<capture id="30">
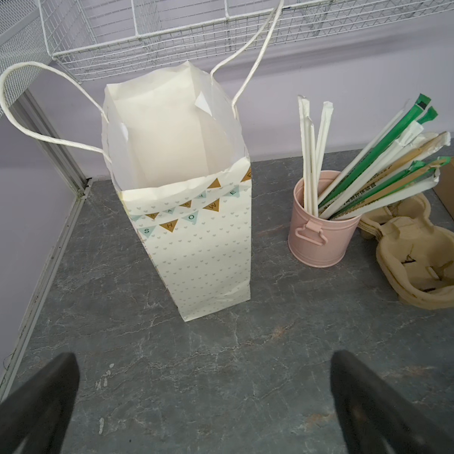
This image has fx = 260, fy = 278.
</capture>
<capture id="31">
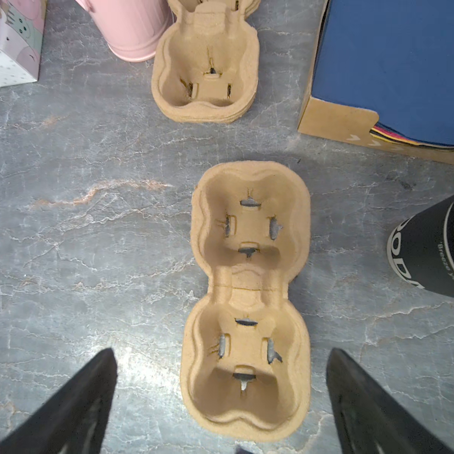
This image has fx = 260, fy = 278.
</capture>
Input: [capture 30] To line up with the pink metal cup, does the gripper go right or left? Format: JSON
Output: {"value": "right"}
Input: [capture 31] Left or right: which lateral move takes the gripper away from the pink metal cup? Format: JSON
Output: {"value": "right"}
